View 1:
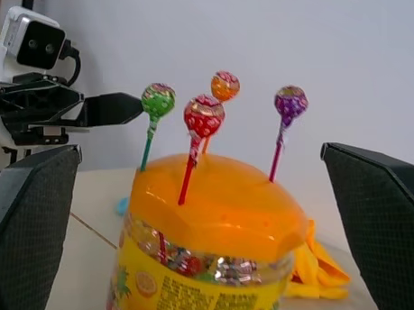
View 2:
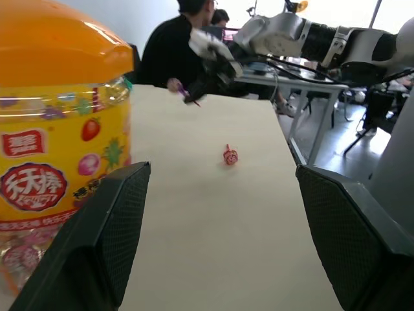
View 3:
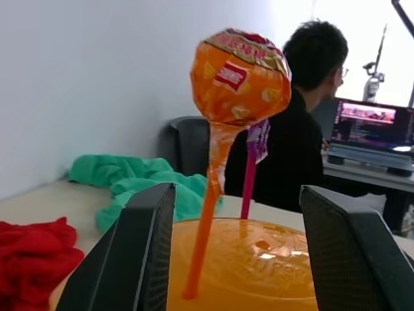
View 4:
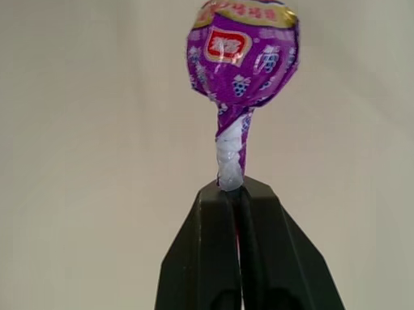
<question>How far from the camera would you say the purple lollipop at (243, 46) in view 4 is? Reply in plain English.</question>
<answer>The depth is 7.8 centimeters.</answer>
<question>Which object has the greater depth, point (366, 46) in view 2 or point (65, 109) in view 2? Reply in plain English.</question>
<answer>Point (366, 46) in view 2 is deeper.</answer>
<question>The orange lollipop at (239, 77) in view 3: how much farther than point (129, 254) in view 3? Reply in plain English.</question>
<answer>Just about 4.4 centimeters.</answer>
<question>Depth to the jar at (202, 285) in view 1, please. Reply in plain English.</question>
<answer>Close to 23.1 centimeters.</answer>
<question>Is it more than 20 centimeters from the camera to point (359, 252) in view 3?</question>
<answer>no</answer>
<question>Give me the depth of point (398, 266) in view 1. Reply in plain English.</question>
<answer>7.2 centimeters.</answer>
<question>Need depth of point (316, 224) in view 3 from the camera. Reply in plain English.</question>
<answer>I'd say 9.6 centimeters.</answer>
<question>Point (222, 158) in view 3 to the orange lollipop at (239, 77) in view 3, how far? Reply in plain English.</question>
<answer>approx 2.3 centimeters</answer>
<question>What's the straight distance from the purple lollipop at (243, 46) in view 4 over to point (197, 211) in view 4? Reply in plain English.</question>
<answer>Somewhere around 4.2 centimeters.</answer>
